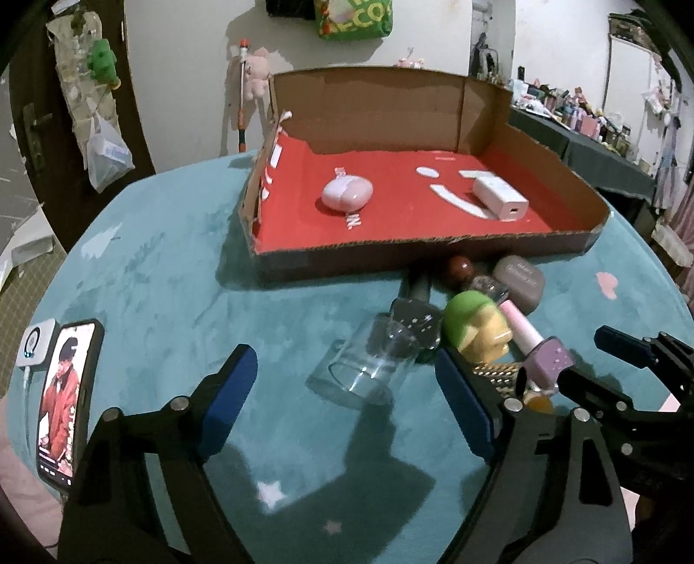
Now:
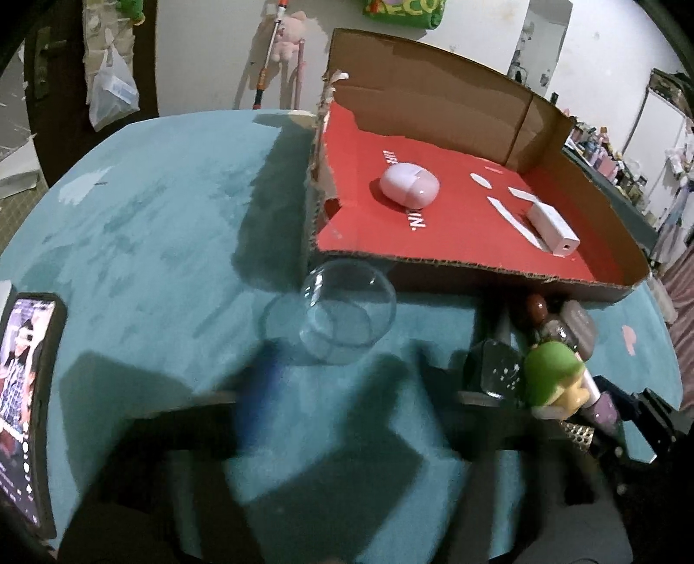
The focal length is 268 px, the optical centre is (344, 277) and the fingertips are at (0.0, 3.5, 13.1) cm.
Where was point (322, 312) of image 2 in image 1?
[274, 298]
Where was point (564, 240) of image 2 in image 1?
[506, 204]
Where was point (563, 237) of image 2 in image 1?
[505, 202]
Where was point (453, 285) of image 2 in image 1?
[382, 262]
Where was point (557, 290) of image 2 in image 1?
[493, 249]
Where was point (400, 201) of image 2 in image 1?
[337, 208]
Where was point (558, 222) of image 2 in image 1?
[501, 189]
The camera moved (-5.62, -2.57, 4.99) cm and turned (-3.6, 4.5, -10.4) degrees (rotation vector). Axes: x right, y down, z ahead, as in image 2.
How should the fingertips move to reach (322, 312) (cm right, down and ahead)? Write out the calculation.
In image 1: (274, 298)
Lens distortion: small
Without the rotation = (274, 298) rotated by (3.6, -4.5, 10.4) degrees = (250, 266)
Shift in x = 250 − 322 = -72 px
Pixels from centre = 250 − 344 = -94 px
Depth = (focal length × move right − pixels from centre × move ahead) ÷ shift = (268 × (-5.62) − (-94) × 4.99) ÷ (-72) = (-1506.16 − (-469.06)) ÷ (-72) = -1037.1 ÷ (-72) = 14.4 cm
Right of the camera = (x − centre x) × depth ÷ focal length = (322 − 344) × 14.4 ÷ 268 = -1.2 cm
Down from the camera = (y − centre y) × depth ÷ focal length = (312 − 277) × 14.4 ÷ 268 = 1.9 cm
From the fingertips = (right, down, depth) − fingertips = (-1.2, 1.9, 14.4) − (0.0, 3.5, 13.1) = (-1.2, -1.6, 1.3) cm
Would closing now pinch that exact spot? no
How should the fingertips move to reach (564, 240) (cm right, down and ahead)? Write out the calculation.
In image 1: (506, 204)
Lens distortion: too large to triangulate
Depth ≈ 20.6 cm
Right of the camera ≈ 22.7 cm
Down from the camera ≈ -3.8 cm
From the fingertips = (right, down, depth) − fingertips = (22.7, -3.8, 20.6) − (0.0, 3.5, 13.1) = (22.7, -7.3, 7.5) cm
Would closing now pinch that exact spot? no
